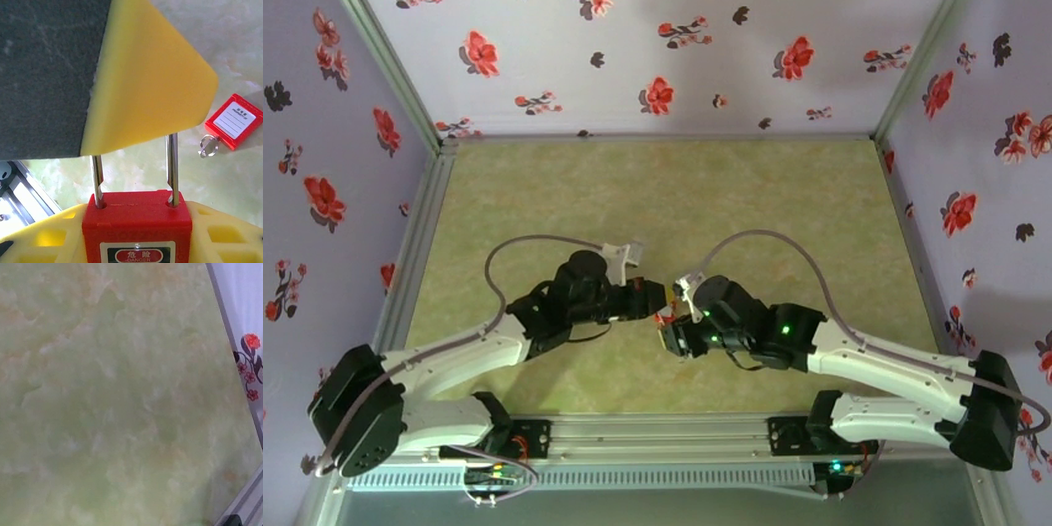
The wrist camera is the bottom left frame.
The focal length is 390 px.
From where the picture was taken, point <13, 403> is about 0.286 meters away.
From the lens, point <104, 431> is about 0.353 meters away.
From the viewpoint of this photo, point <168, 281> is 0.519 meters away.
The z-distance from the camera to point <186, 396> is 0.485 meters.
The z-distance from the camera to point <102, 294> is 0.397 meters.
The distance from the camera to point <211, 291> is 0.627 meters.
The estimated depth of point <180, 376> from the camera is 0.486 meters.
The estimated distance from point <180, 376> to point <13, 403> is 0.249 meters.
